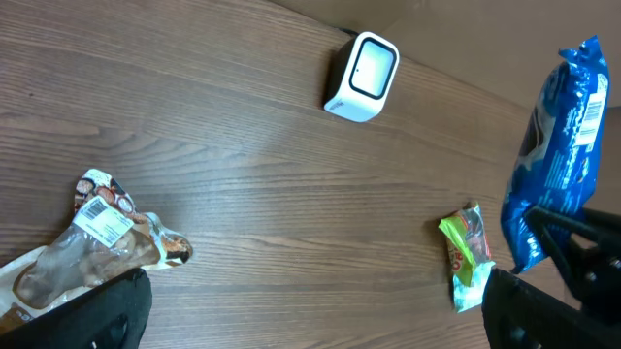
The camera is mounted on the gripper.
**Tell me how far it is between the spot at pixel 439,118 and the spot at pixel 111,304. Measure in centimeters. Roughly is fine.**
71 centimeters

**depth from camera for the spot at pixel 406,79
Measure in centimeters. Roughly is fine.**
64 centimeters

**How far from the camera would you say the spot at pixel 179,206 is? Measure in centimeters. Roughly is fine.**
42 centimeters

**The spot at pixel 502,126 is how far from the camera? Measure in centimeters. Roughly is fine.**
80 centimeters

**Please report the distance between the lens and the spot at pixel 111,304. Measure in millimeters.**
74 millimeters

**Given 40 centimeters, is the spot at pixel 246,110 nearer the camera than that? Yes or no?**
No

